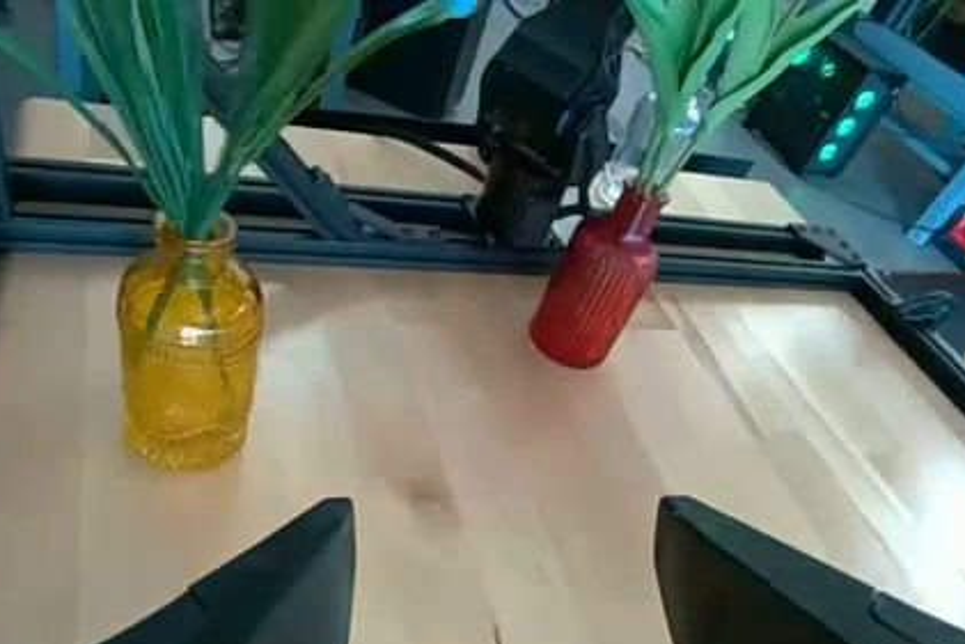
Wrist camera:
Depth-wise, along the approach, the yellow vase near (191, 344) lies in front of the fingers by 20.9 centimeters.
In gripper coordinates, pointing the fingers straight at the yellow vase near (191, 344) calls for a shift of 11.5 centimeters left and 3.0 centimeters down.
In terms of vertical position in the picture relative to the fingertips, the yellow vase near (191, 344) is further up.
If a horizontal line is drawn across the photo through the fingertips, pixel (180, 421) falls above it.
